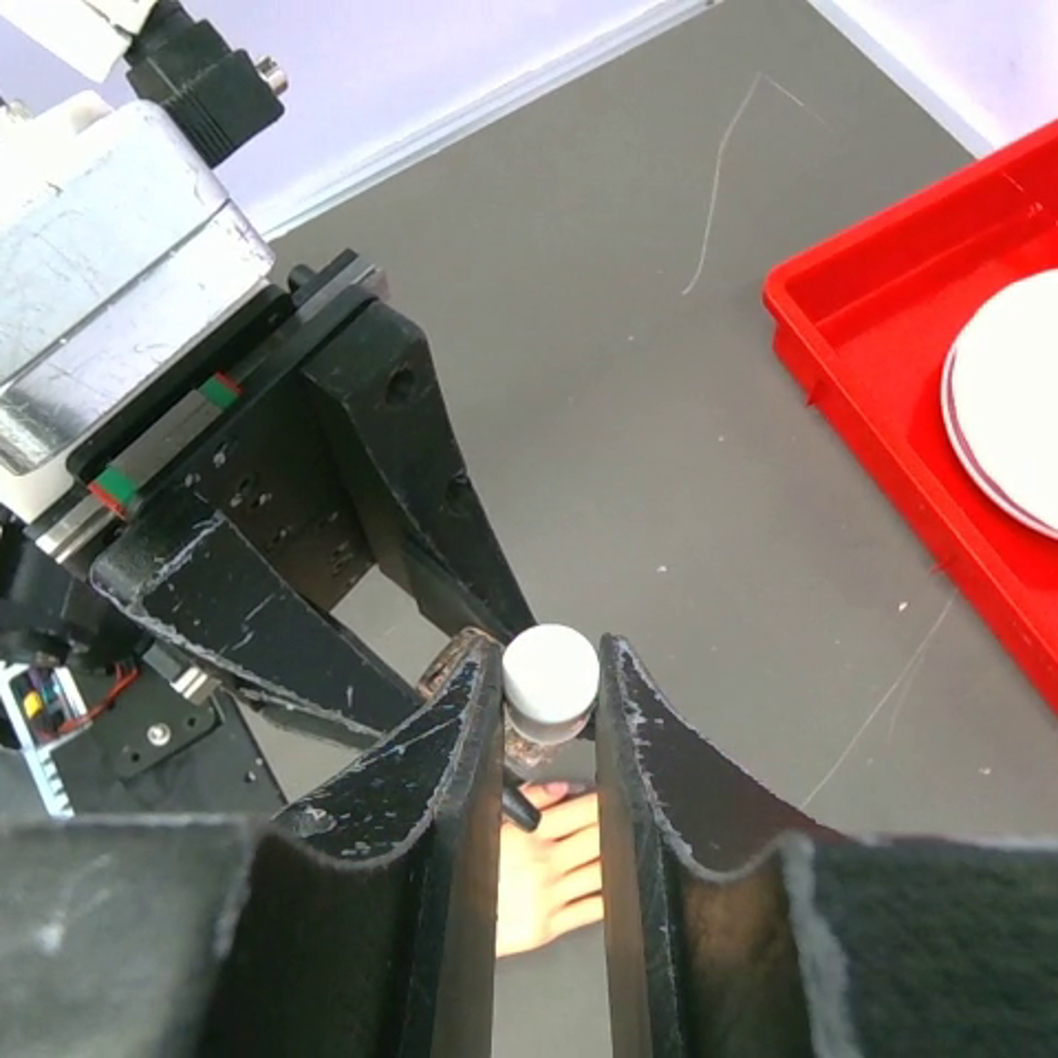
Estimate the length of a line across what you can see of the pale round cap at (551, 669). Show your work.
True size: about 1.5 cm
Endpoints: (551, 624), (551, 724)
Apparent size = 724 - 624 = 100 px
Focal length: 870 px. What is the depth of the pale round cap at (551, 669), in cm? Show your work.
Distance from the camera = focal length * true size / apparent size = 870 * 1.5 / 100 = 13.1 cm
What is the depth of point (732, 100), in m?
0.728
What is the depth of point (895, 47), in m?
0.738
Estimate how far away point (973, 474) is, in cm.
56.9
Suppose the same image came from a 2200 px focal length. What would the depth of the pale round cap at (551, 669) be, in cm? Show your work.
Distance from the camera = focal length * true size / apparent size = 2200 * 1.5 / 100 = 33.0 cm
